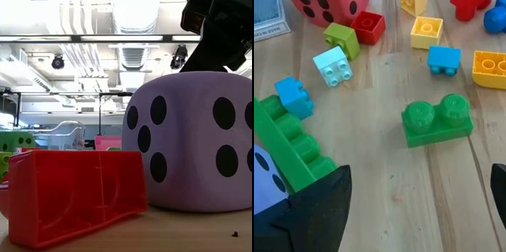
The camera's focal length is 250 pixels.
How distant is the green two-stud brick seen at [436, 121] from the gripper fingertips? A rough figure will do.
12 centimeters
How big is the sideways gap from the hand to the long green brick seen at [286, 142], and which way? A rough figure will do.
left: 12 centimeters
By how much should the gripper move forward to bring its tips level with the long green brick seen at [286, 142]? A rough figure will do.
11 centimeters
